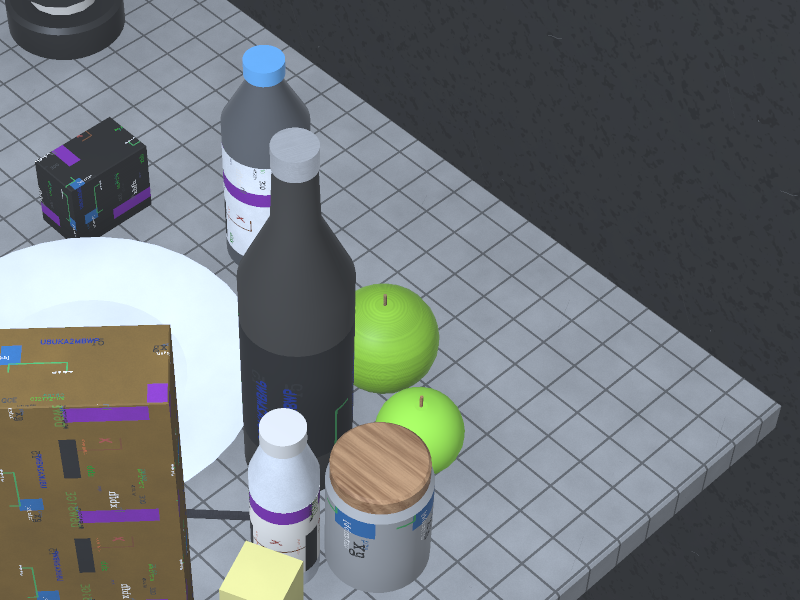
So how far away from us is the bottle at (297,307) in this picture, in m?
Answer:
1.24 meters.
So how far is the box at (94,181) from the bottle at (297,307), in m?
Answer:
0.32 meters.
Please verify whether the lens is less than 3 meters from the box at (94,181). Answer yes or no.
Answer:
Yes.
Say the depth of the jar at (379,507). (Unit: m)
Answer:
1.25 meters.
